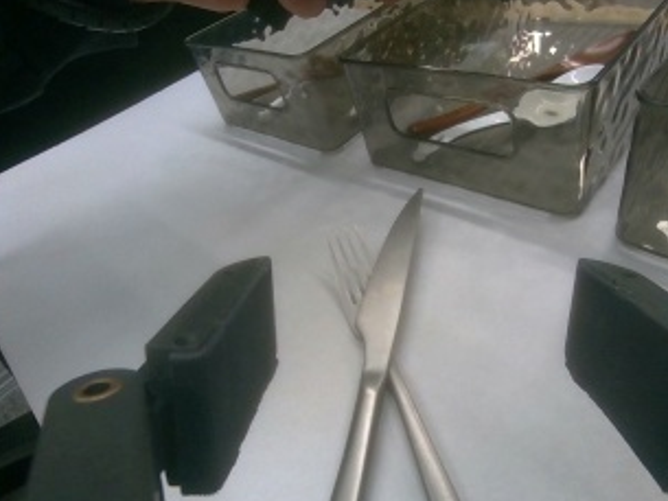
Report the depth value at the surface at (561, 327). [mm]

201 mm

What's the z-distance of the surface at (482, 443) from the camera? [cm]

17.6 cm

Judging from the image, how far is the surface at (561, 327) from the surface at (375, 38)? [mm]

230 mm

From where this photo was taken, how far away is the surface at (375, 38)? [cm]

32.6 cm

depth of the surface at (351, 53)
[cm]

30.1 cm

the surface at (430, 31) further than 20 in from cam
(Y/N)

N

